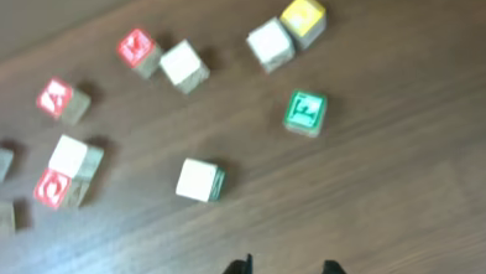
Input: Is the width of the airplane cube at (271, 46) above 0.02 m? Return JSON.
Output: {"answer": true}
Input: Please tell me the depth of the airplane cube at (271, 46) as seen from the camera. Answer in metres. Return JSON.
Output: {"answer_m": 0.369}
